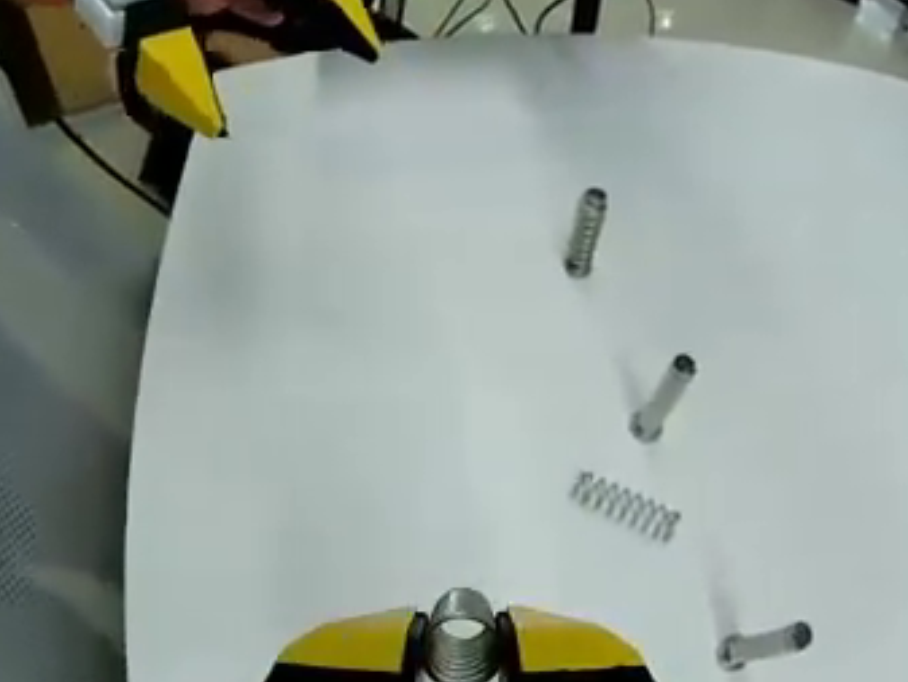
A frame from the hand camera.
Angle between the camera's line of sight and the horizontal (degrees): 54
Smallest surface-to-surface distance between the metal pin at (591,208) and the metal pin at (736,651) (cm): 21.0
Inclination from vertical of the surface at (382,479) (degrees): 90
